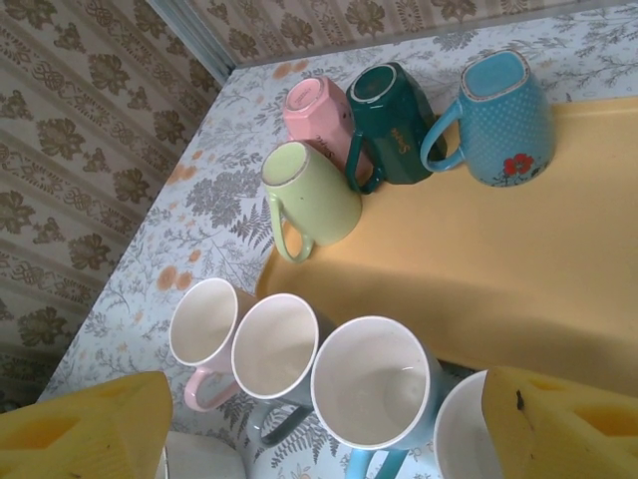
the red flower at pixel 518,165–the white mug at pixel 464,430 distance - 229 mm
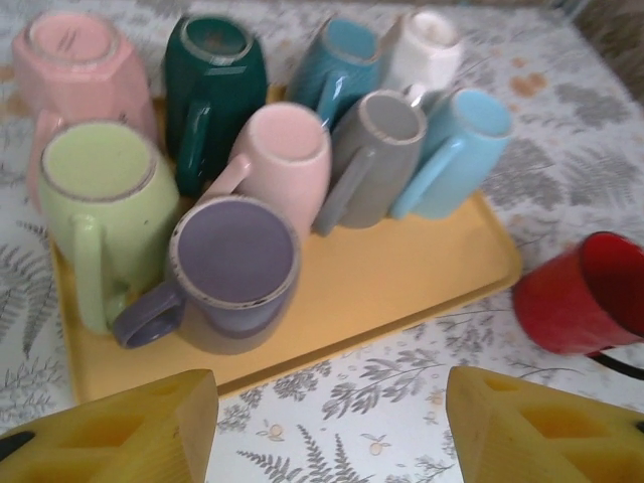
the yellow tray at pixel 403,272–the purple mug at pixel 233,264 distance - 177 mm
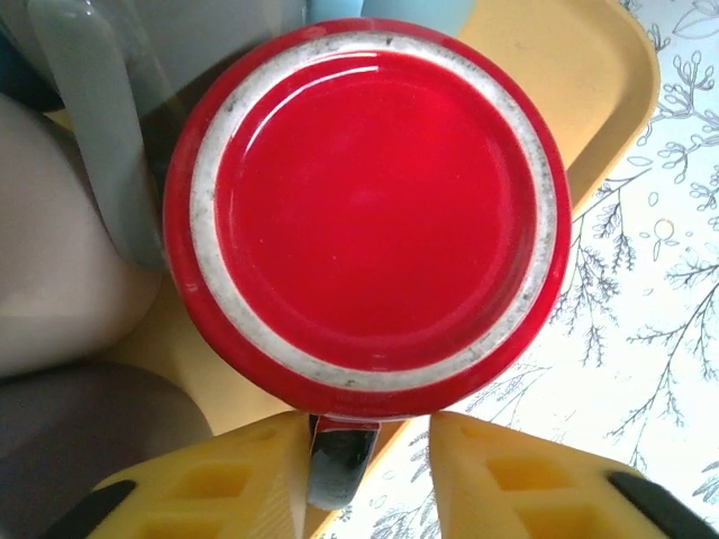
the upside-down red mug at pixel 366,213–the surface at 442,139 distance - 21 mm
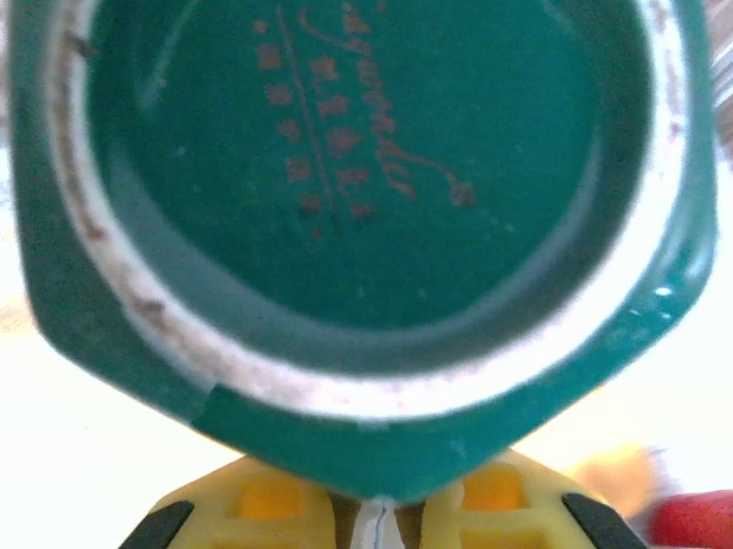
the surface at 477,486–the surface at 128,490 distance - 292 mm
